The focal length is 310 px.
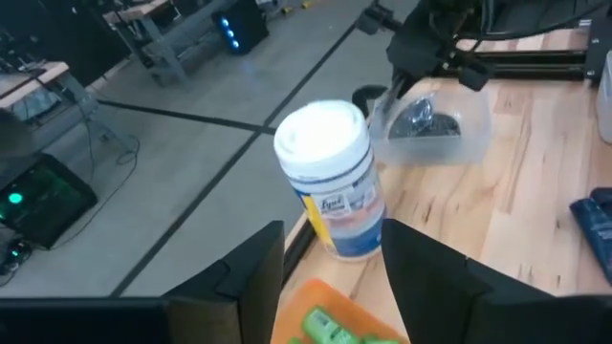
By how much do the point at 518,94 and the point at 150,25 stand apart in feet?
11.780

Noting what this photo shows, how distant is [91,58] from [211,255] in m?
3.843

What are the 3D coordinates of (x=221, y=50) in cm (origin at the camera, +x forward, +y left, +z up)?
(414.2, 116.5, 168.1)

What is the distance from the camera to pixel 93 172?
2.794 meters

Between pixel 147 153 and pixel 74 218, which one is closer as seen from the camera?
pixel 74 218

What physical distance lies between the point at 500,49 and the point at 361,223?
559 millimetres

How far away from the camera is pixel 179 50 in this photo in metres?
3.718

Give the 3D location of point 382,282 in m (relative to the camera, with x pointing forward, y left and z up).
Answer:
(0.417, -0.100, -0.145)

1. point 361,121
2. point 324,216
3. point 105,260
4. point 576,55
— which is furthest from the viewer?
point 105,260

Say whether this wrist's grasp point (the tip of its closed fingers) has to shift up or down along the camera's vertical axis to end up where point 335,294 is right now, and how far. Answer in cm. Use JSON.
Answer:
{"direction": "down", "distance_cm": 12.4}

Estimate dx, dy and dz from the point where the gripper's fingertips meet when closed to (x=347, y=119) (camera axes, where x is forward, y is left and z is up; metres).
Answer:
(0.221, -0.032, 0.078)

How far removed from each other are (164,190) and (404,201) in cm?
217.3

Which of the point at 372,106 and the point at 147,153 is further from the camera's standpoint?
the point at 147,153

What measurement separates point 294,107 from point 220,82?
128.1cm

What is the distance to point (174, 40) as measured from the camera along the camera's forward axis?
11.436ft

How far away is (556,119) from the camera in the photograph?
0.507 m

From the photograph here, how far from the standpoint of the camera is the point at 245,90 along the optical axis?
307.7cm

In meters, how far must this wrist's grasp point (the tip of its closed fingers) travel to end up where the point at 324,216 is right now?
0.261

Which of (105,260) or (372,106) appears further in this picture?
(105,260)

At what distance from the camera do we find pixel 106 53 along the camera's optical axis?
13.667 ft

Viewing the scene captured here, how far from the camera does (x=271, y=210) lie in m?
1.821

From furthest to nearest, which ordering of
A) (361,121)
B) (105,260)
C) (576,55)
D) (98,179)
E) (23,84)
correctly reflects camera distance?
(98,179) → (23,84) → (105,260) → (576,55) → (361,121)

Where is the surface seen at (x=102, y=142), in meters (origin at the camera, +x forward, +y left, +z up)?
(3.166, 2.117, 0.334)

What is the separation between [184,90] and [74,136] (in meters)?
1.332

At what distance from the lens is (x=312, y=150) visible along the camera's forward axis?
31.5cm

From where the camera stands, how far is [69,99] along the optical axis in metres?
2.631

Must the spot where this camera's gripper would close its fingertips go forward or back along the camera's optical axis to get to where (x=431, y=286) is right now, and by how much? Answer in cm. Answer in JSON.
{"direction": "back", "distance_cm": 3.7}
